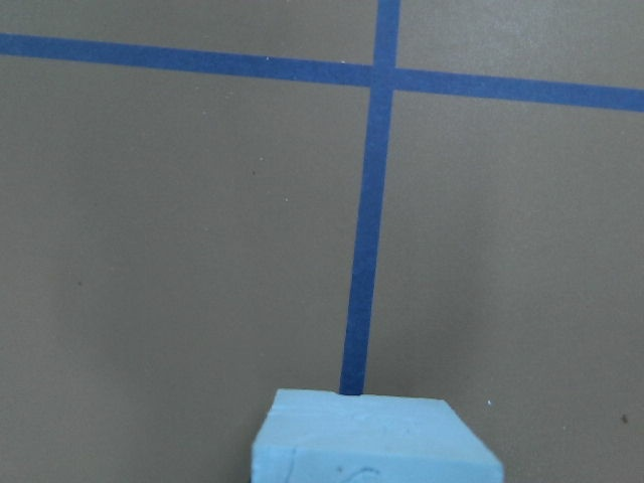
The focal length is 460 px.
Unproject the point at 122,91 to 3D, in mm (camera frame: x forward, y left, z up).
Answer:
(205, 88, 66)

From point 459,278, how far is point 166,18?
172 millimetres

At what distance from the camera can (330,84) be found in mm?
203

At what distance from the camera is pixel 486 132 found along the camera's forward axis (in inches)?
7.87

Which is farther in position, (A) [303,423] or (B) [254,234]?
(B) [254,234]

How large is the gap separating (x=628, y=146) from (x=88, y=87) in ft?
0.776

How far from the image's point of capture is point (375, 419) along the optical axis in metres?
0.150

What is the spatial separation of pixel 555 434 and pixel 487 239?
0.275ft

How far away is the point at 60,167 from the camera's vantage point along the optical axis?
0.203 m

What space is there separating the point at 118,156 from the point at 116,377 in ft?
0.311

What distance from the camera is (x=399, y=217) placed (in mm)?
198

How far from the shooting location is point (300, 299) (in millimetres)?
196

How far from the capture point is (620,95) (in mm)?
200

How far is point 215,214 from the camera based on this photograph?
200 mm

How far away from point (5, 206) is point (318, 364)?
5.99 inches

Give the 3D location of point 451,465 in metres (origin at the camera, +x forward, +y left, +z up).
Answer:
(0.118, -0.033, -0.057)

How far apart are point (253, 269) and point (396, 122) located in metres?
0.089

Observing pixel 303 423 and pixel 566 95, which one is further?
pixel 566 95

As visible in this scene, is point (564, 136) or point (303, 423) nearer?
point (303, 423)

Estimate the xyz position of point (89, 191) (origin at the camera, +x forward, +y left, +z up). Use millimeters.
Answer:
(202, 101, 21)

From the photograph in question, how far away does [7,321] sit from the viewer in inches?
7.79
